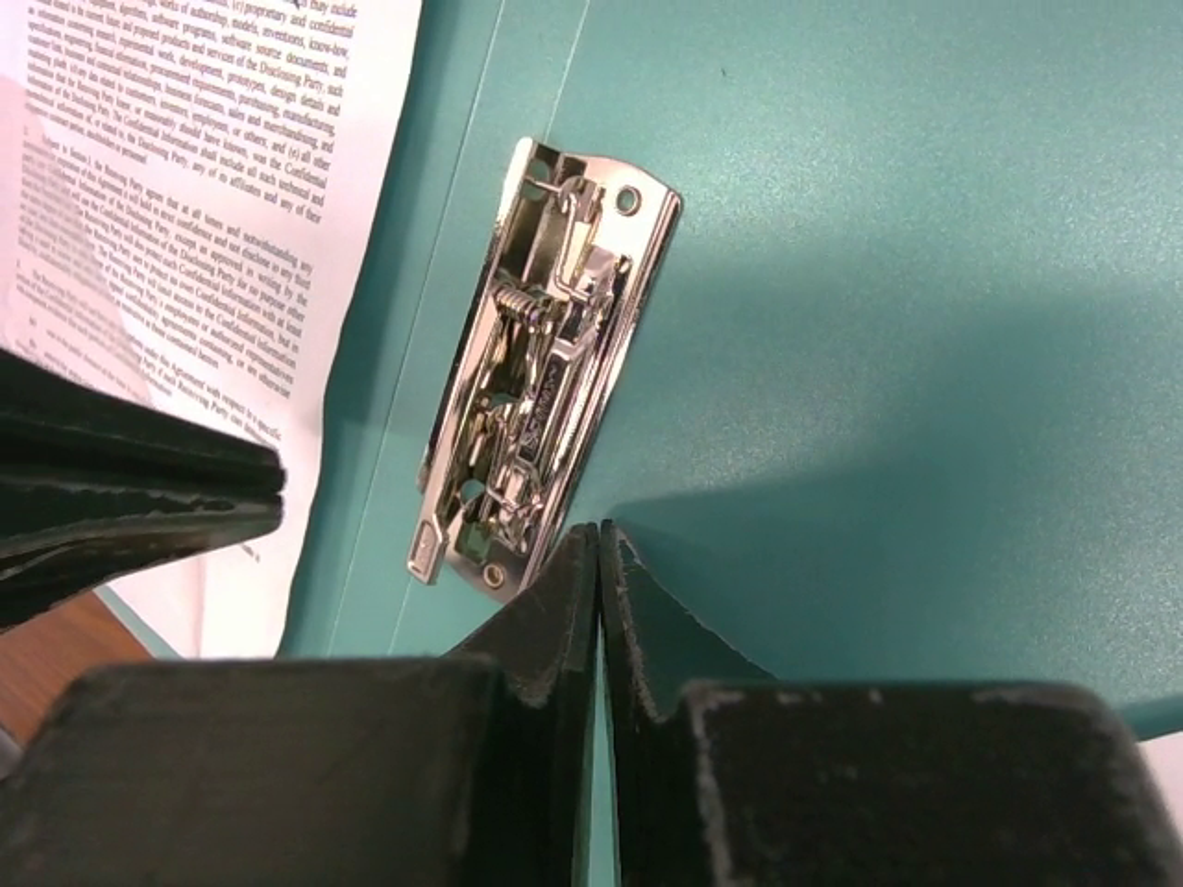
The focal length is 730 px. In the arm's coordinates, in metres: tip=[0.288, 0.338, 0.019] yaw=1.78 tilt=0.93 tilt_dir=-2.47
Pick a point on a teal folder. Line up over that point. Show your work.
Teal folder: pixel (890, 448)
Spot straight below the gripper: (603, 541)
Offset right in the image: about 0.056 m
Offset up in the image: about 0.021 m
Image right, in the arm's axes = (cos(yaw), sin(yaw)) = (cos(1.78), sin(1.78)) = (-0.208, 0.978)
Image up, in the arm's axes = (-sin(yaw), cos(yaw)) = (-0.978, -0.208)
Move = offset right * image right + offset up * image up = 0.056 * (-0.208, 0.978) + 0.021 * (-0.978, -0.208) = (-0.032, 0.050) m
New position = tip + move = (0.288, 0.338) + (-0.032, 0.050) = (0.256, 0.388) m
Length of the move = sqrt((-0.032)^2 + 0.050^2) = 0.059 m
Lined up before moving (within 0.02 m)? 0.059 >= 0.02, so no
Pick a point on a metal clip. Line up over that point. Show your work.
Metal clip: pixel (585, 222)
Spot straight below the gripper: (603, 541)
Offset right in the image: about -0.002 m
Offset up in the image: about 0.064 m
Image right, in the arm's axes = (cos(yaw), sin(yaw)) = (cos(1.78), sin(1.78)) = (-0.208, 0.978)
Image up, in the arm's axes = (-sin(yaw), cos(yaw)) = (-0.978, -0.208)
Move = offset right * image right + offset up * image up = -0.002 * (-0.208, 0.978) + 0.064 * (-0.978, -0.208) = (-0.062, -0.015) m
New position = tip + move = (0.288, 0.338) + (-0.062, -0.015) = (0.226, 0.323) m
Length of the move = sqrt((-0.062)^2 + (-0.015)^2) = 0.064 m
Lined up before moving (within 0.02 m)? 0.064 >= 0.02, so no
